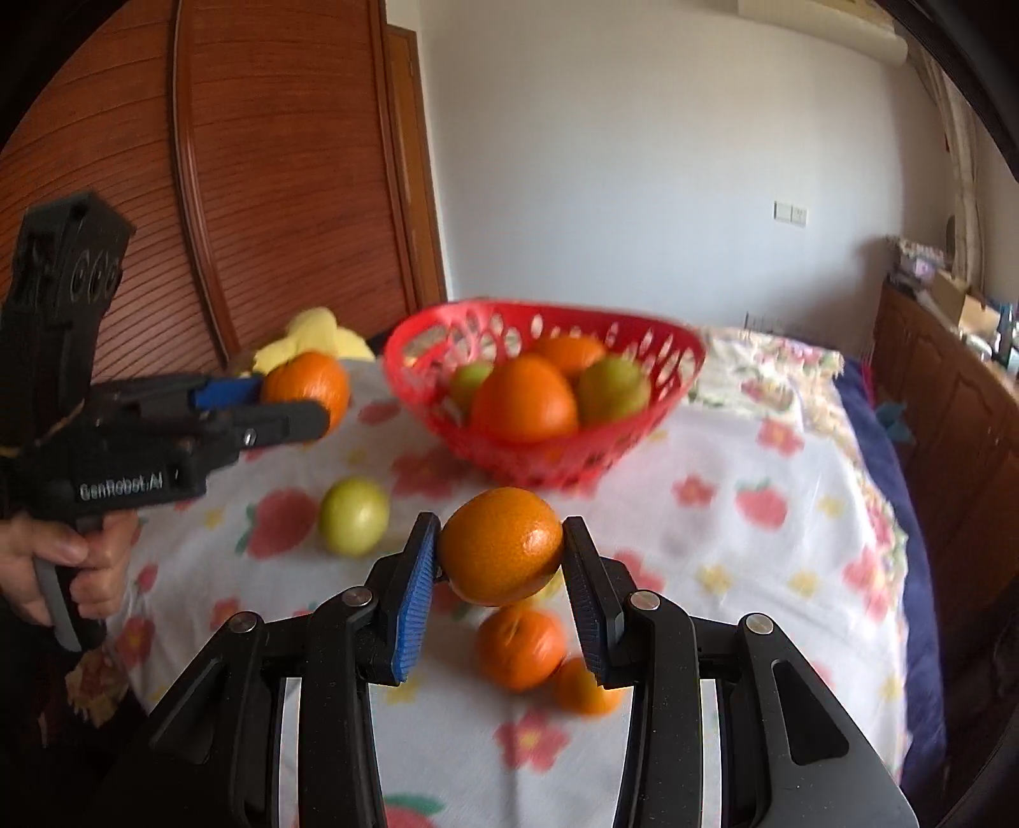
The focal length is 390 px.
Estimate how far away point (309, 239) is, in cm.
89.2
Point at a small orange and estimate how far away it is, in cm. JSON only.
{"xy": [521, 642], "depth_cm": 15.9}
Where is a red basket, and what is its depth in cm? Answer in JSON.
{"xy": [444, 337], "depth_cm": 36.7}
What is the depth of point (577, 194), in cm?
175.7
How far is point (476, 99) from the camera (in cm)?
162.3
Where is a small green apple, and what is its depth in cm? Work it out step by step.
Location: (613, 389)
Opposite edges: (577, 399), (646, 376)
Apparent size = √((646 − 577)² + (399 − 376)²) = 73 px
Physical size ≈ 5.3 cm
Distance = focal length × physical size / apparent size = 390 × 5.3 / 73 = 28.3 cm
